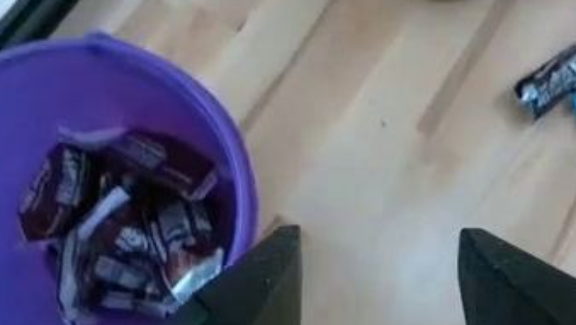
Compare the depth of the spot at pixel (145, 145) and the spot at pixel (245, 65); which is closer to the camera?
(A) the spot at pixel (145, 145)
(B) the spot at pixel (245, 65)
A
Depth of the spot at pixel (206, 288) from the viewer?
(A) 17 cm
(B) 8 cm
B
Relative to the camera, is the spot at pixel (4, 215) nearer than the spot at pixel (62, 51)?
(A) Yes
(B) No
B
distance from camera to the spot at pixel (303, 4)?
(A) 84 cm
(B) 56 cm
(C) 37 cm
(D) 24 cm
C
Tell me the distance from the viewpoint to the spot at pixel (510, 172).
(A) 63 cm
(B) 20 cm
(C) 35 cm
C
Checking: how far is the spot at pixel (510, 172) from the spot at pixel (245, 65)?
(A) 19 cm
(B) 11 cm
A
